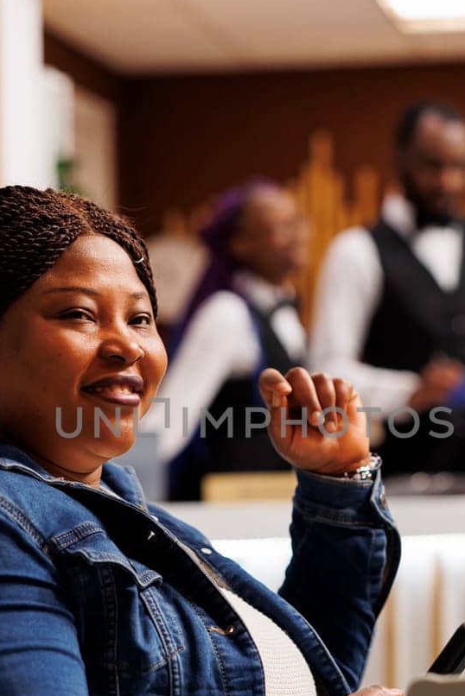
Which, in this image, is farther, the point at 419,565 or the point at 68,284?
the point at 419,565

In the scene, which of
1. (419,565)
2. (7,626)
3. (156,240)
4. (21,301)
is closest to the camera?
(7,626)

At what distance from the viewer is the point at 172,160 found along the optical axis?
817 centimetres

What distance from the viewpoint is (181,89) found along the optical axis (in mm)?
8184

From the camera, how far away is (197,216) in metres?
8.10

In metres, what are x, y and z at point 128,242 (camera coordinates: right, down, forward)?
(-0.10, -0.10, 1.45)

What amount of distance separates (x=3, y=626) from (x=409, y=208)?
3657mm

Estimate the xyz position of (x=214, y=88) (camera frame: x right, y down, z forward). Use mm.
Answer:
(-93, -1364, 8166)

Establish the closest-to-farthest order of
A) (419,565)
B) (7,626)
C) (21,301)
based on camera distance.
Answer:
(7,626) < (21,301) < (419,565)

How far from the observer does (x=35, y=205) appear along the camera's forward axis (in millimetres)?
1374

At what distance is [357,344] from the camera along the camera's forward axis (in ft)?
14.9

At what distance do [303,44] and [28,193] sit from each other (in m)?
6.37

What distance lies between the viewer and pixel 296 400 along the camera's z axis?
150cm

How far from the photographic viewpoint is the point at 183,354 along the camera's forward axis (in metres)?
3.73

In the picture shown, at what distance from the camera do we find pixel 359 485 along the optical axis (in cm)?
157

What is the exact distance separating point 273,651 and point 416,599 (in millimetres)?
1485

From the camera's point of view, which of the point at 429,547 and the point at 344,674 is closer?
the point at 344,674

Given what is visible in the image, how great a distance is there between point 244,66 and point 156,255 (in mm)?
1087

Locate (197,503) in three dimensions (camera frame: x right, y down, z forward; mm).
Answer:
(-67, 299, 2942)

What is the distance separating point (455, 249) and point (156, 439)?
7.44 ft

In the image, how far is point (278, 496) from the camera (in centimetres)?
290

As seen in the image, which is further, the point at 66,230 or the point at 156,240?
the point at 156,240

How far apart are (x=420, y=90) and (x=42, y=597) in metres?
7.05
